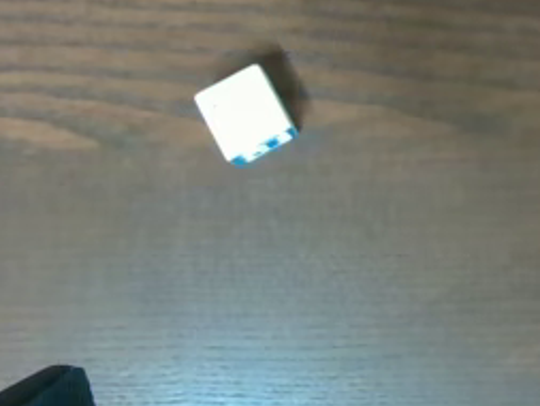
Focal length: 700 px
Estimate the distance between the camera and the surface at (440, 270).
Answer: The surface at (440, 270) sits about 11.9 inches away.
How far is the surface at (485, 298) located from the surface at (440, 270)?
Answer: I get 0.9 inches.
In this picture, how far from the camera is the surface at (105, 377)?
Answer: 12.7 inches from the camera.
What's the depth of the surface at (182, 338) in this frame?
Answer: It's about 12.6 inches away.
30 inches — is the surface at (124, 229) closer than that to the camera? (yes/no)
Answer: Yes
